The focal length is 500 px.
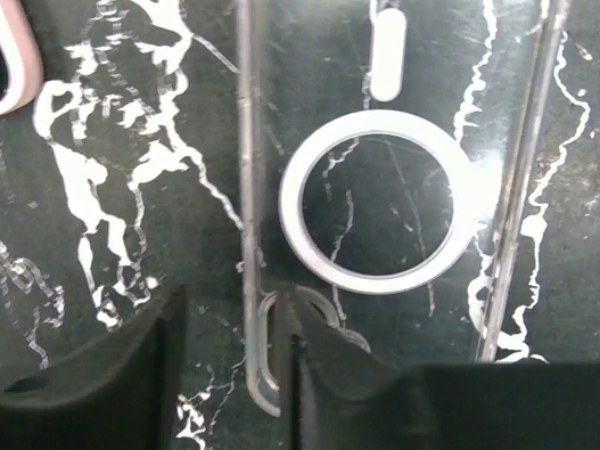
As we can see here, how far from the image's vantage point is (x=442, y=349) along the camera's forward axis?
0.163 m

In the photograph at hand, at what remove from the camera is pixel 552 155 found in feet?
0.443

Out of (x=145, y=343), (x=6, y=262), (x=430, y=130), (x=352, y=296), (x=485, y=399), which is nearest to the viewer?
(x=485, y=399)

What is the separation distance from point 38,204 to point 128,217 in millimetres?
36

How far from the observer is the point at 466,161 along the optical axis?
0.139 meters

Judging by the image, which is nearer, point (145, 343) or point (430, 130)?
point (145, 343)

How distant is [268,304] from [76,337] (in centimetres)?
8.4

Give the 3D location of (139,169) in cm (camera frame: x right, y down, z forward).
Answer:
(-5.2, -1.8, 15.7)

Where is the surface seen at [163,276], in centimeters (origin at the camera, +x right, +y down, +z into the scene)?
(-4.9, 1.8, 17.1)

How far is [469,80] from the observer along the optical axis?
131 mm

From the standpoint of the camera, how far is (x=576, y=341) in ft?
0.505

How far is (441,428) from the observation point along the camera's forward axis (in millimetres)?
47

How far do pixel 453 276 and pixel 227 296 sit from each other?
0.074 meters

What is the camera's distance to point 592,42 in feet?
0.407

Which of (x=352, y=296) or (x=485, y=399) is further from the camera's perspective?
(x=352, y=296)

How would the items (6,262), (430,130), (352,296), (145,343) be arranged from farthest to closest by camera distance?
(6,262), (352,296), (430,130), (145,343)

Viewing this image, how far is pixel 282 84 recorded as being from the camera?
0.457 ft

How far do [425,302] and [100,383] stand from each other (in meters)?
0.104

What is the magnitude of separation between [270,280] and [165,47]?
0.079 meters

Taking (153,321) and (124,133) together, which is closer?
(153,321)

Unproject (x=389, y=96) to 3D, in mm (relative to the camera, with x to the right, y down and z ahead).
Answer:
(24, -34, 136)

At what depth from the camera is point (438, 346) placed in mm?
163

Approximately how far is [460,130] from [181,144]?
0.264 ft
